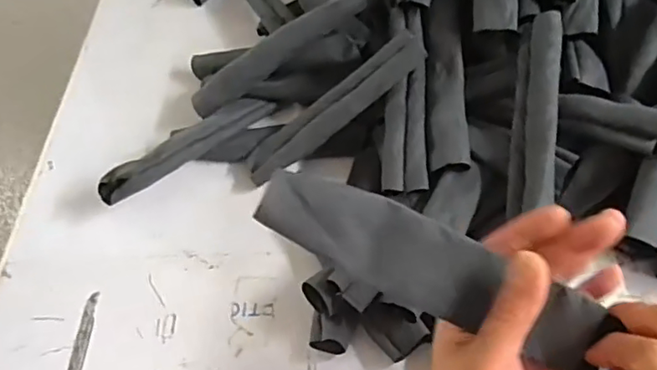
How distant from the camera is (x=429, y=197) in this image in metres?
0.446

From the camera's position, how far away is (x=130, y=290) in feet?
1.559

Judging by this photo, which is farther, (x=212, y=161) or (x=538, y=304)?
(x=212, y=161)

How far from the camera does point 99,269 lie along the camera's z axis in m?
0.490

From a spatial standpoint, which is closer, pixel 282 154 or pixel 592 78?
pixel 592 78

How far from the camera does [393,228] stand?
289 millimetres

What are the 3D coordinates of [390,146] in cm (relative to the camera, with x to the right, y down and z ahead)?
(5.1, -3.1, 46.8)

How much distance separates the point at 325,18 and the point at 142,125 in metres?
0.218

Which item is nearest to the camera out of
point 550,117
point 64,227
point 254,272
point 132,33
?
point 550,117

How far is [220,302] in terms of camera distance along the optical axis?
461mm

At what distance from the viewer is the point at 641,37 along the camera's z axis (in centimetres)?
45.9

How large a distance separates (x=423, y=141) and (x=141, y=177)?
0.772 ft

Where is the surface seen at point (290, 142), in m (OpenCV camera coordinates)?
(-0.034, -0.037, 0.512)

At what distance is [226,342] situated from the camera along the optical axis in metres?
0.441

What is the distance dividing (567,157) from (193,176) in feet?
1.081

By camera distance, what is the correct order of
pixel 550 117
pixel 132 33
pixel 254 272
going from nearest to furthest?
pixel 550 117, pixel 254 272, pixel 132 33

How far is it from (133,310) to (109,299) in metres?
0.026

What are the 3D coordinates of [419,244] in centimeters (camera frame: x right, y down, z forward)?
(4.7, 3.1, 28.9)

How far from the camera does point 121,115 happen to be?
0.596 metres

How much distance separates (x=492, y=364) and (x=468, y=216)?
18.4cm

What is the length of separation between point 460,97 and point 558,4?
0.353 ft

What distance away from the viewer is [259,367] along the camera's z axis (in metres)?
0.426
